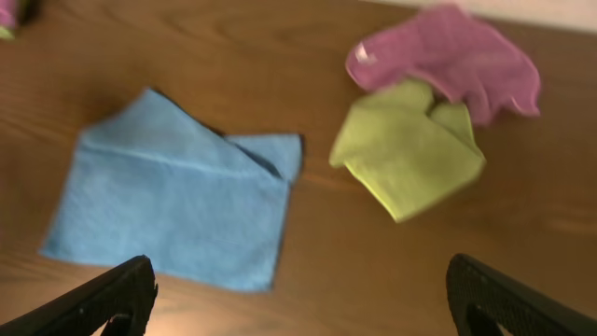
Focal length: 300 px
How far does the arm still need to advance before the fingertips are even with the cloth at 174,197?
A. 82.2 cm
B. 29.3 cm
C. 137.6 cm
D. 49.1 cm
B
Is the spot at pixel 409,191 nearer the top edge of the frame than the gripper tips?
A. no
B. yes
B
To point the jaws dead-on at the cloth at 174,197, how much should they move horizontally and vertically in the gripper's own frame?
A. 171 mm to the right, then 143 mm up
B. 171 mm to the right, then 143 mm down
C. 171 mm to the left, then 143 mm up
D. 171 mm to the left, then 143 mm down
D
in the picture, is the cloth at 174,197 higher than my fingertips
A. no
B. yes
B
